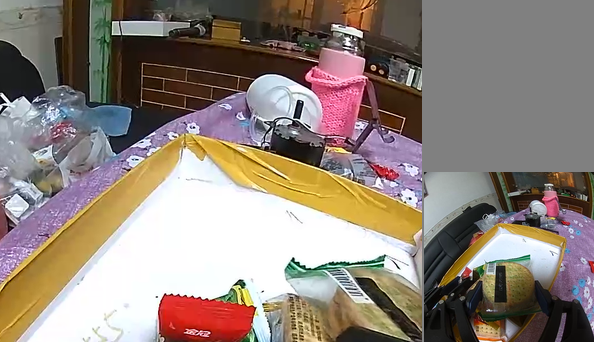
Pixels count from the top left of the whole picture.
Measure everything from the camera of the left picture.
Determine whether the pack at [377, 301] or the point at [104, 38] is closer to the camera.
the pack at [377, 301]

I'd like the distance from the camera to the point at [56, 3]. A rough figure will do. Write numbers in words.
sixty-one inches

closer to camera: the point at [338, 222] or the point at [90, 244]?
the point at [90, 244]

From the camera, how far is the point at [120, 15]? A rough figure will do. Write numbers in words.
fifty inches

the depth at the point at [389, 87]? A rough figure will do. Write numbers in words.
forty-three inches

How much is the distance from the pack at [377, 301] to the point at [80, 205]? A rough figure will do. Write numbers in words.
nine inches

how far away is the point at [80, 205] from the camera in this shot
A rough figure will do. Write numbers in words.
ten inches

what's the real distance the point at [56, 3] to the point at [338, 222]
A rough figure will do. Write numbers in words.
seventy inches

